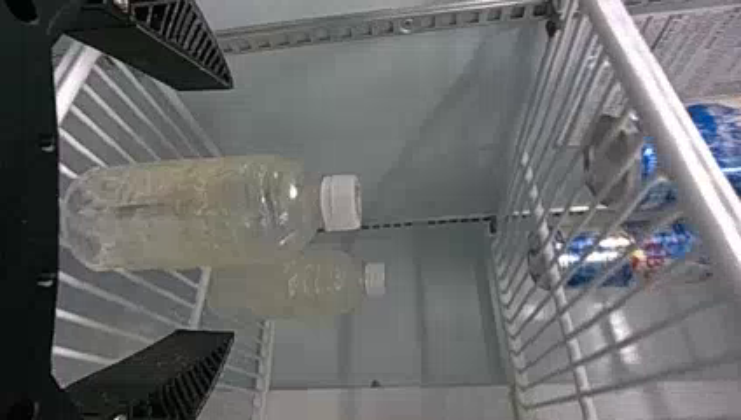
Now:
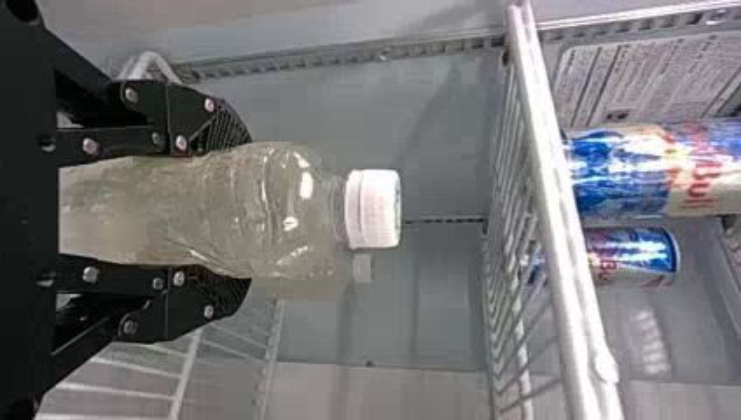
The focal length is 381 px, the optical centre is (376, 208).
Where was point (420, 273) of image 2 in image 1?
[424, 280]
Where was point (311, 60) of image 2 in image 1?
[318, 34]
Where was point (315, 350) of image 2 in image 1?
[313, 373]
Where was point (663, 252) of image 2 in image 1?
hidden
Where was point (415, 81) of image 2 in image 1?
[437, 59]
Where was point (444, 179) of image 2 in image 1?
[455, 175]
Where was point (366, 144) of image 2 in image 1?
[371, 137]
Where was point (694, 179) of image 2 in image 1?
out of view
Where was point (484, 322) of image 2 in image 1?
[498, 330]
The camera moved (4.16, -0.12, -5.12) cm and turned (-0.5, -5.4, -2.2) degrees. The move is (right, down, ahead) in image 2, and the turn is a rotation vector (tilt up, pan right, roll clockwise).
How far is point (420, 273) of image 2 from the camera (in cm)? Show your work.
Match in image 1: (424, 280)
Lens distortion: small
Without the rotation = (424, 280) rotated by (0.5, 5.4, 2.2) degrees = (458, 280)
Parallax in x = 458 − 420 = 38 px
Pixels from centre = 458 − 376 = 82 px
Depth = (focal length × move right − pixels from centre × move ahead) ÷ parallax = (381 × 4.16 − 82 × (-5.12)) ÷ 38 = (1584.96 − (-419.84)) ÷ 38 = 2004.8 ÷ 38 = 52.8 cm
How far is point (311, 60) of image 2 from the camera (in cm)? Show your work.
Match in image 1: (318, 34)
Lens distortion: small
Without the rotation = (318, 34) rotated by (0.5, 5.4, 2.2) degrees = (361, 30)
Parallax in x = 361 − 311 = 50 px
Pixels from centre = 361 − 376 = -15 px
Depth = (focal length × move right − pixels from centre × move ahead) ÷ parallax = (381 × 4.16 − (-15) × (-5.12)) ÷ 50 = (1584.96 − 76.8) ÷ 50 = 1508.16 ÷ 50 = 30.2 cm
